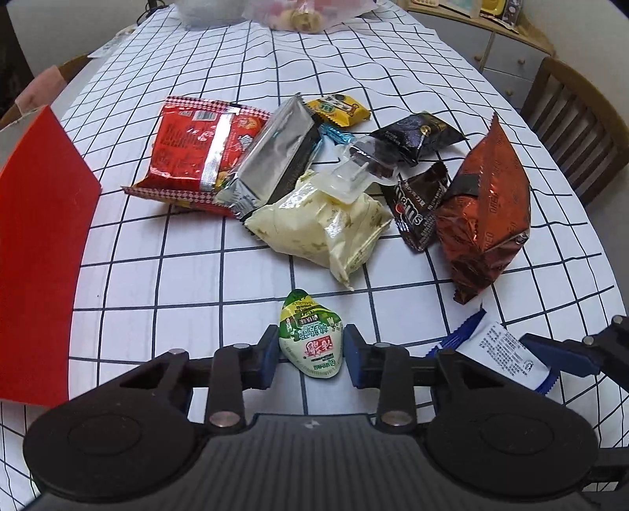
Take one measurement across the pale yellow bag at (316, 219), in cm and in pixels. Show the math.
Real span ≈ 6.4 cm
Endpoints: (278, 201), (373, 248)
Span in pixels = √((373 − 278)² + (248 − 201)²) = 106 px
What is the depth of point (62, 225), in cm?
16.7
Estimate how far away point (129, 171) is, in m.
0.236
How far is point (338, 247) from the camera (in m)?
0.153
